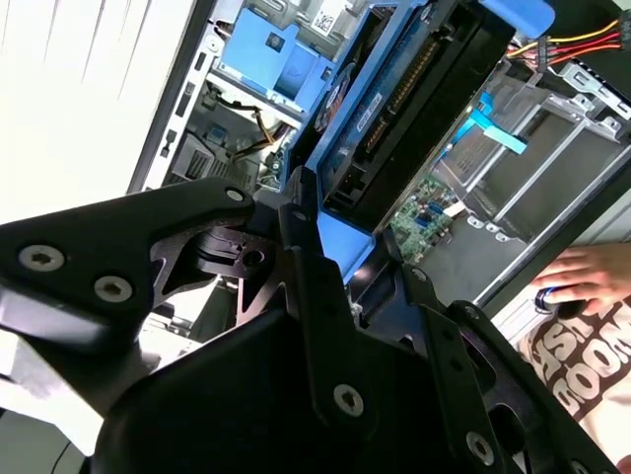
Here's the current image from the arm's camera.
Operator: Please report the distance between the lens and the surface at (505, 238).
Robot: Looks like 36.1 centimetres.
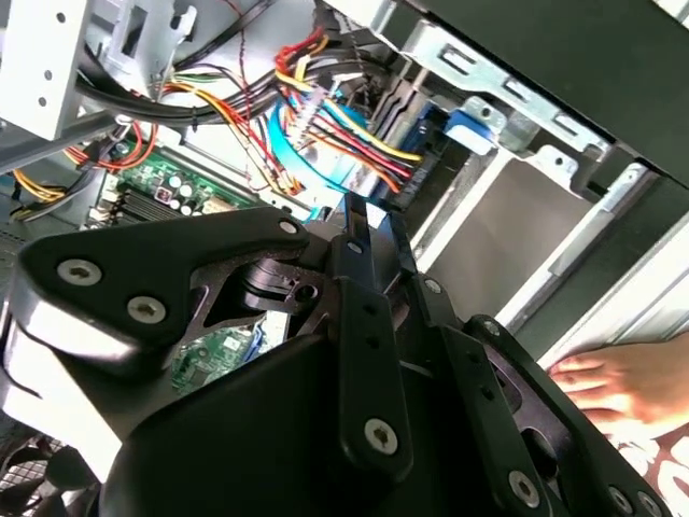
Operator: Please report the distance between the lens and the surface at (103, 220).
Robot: Looks like 31.1 centimetres.
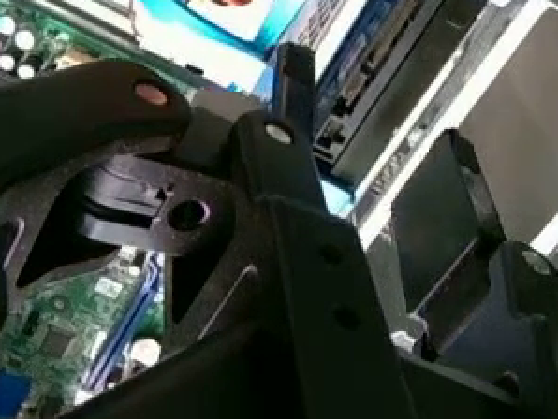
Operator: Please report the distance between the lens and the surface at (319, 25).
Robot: Looks like 21.4 centimetres.
